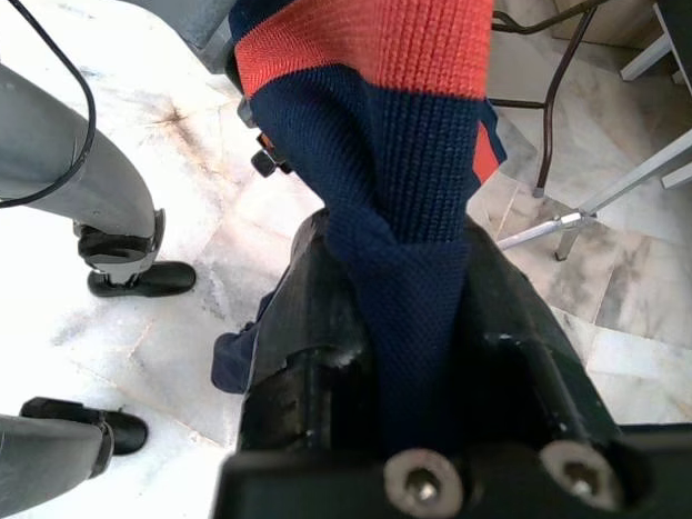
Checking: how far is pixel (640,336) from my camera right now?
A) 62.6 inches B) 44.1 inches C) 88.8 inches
B

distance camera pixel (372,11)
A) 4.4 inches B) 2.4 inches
B

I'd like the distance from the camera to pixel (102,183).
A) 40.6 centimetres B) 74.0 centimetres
A

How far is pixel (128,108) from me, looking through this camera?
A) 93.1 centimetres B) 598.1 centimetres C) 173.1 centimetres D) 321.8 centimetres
A

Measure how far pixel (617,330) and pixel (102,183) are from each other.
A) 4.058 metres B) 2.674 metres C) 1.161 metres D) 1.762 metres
C

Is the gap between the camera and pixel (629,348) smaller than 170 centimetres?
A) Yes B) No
A

